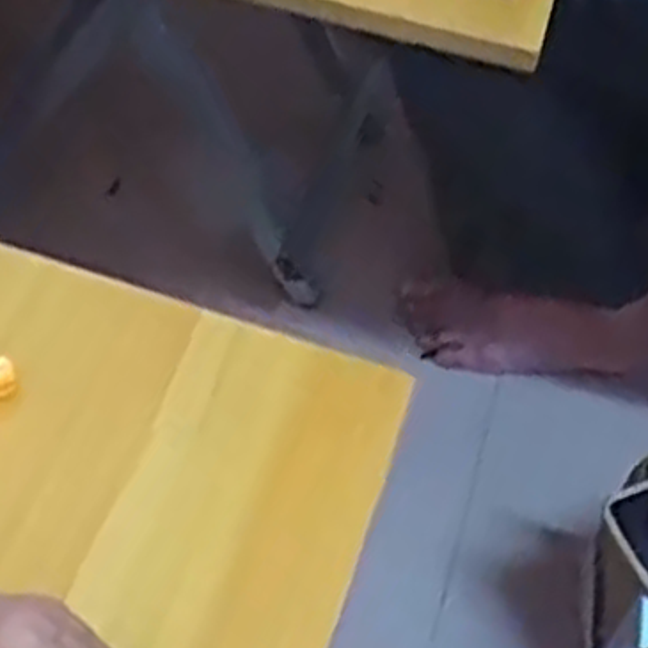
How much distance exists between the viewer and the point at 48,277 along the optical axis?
52.4cm

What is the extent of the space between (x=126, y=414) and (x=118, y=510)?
0.038 m

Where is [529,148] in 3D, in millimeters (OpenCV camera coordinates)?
(184, -157, 1127)

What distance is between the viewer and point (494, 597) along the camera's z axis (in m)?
1.009

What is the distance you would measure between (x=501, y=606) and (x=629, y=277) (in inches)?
14.76

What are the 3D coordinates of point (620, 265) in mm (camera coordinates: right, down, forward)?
(282, -56, 1206)

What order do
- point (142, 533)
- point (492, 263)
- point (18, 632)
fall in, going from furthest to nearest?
point (492, 263), point (142, 533), point (18, 632)

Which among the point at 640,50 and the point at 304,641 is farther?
the point at 640,50

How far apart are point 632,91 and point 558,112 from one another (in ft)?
0.311

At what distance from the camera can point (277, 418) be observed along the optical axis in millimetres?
505

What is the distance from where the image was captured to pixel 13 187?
1259mm

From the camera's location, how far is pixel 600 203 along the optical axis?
3.743 ft

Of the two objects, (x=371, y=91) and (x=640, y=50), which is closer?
(x=640, y=50)

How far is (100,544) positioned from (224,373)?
0.275ft

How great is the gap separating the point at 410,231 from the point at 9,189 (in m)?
0.417

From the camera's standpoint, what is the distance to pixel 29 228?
4.222ft

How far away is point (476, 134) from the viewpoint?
45.33 inches

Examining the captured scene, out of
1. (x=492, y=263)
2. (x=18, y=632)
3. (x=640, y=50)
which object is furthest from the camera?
(x=492, y=263)

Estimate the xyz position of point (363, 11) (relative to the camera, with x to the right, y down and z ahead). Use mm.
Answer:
(20, -165, 662)

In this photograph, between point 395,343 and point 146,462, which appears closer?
point 146,462

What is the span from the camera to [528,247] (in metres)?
1.252

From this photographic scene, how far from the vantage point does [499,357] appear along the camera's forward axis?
113.8 cm

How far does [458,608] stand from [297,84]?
543 mm
